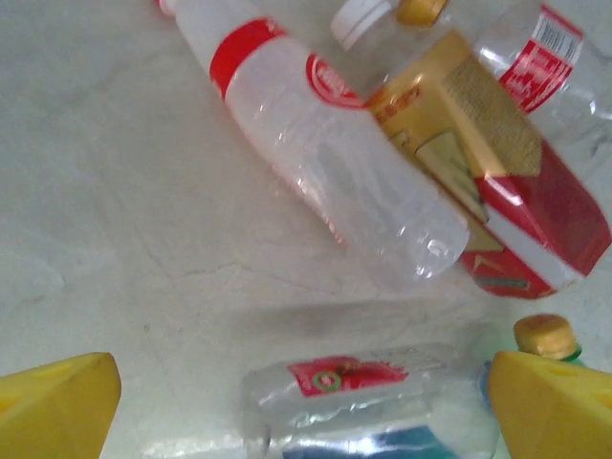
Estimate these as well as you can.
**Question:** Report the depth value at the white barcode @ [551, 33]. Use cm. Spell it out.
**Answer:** Twenty centimetres.

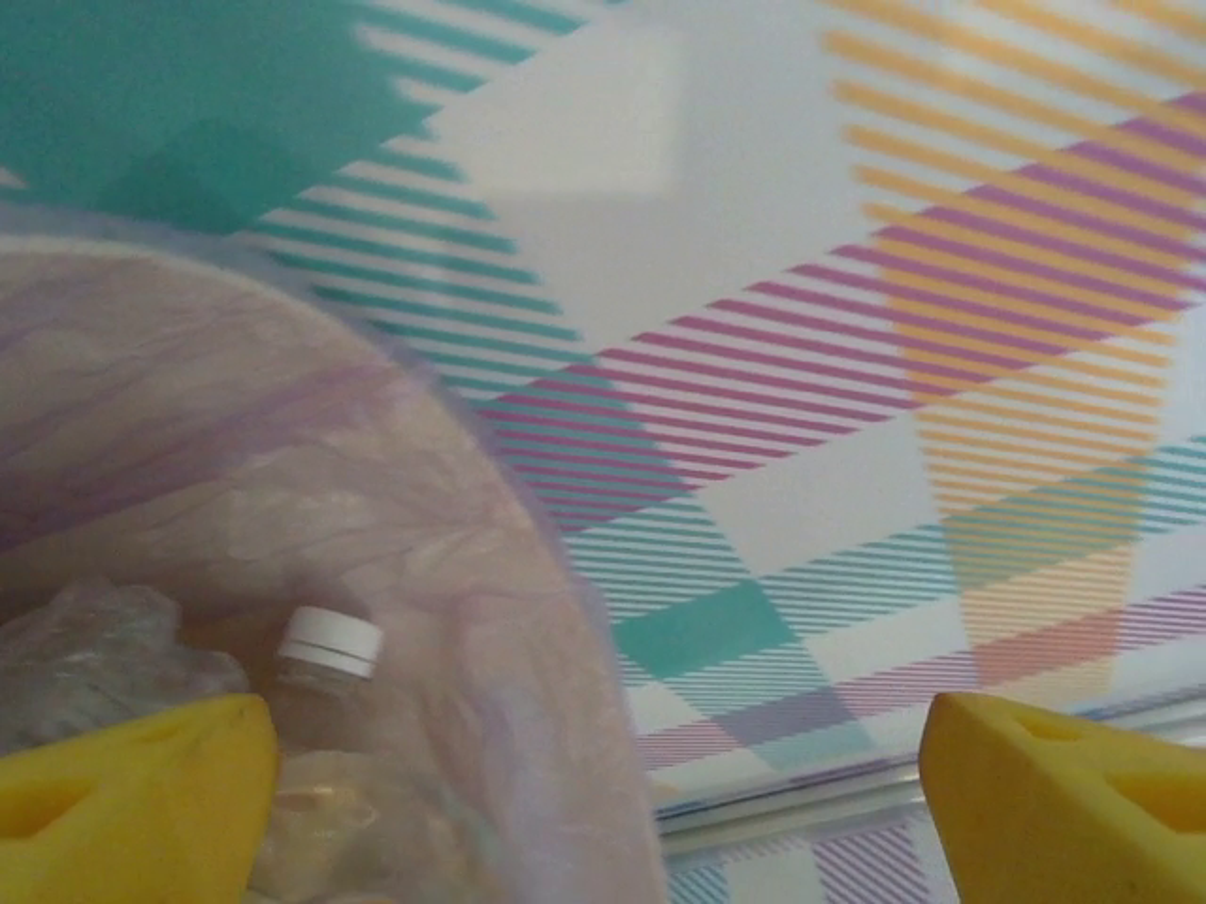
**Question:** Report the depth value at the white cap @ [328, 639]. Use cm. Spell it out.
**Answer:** Twenty-four centimetres.

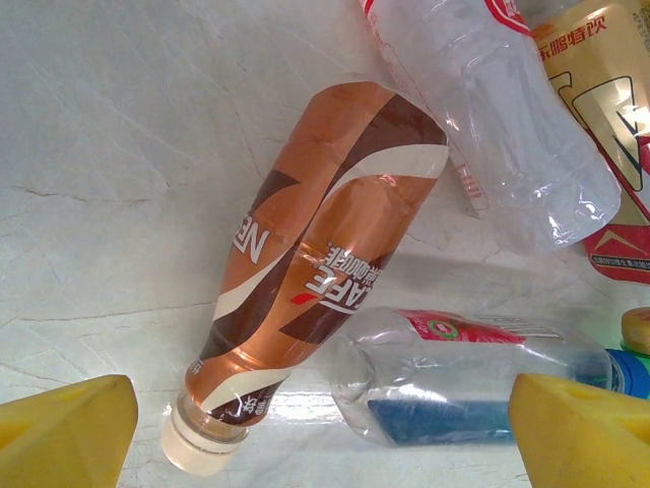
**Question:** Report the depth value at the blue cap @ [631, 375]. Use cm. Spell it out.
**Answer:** Twenty centimetres.

